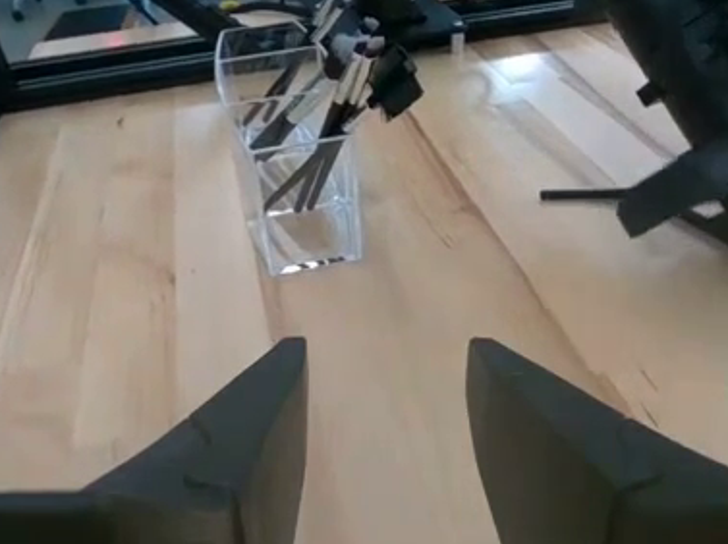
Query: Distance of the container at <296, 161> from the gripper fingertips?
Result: 0.24 m
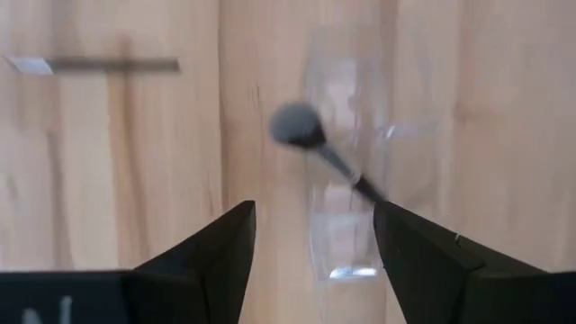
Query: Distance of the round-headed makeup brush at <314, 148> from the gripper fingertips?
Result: 0.13 m
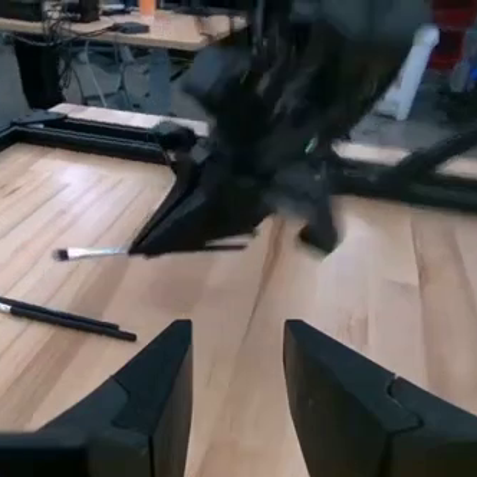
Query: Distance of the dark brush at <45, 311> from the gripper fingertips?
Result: 0.28 m
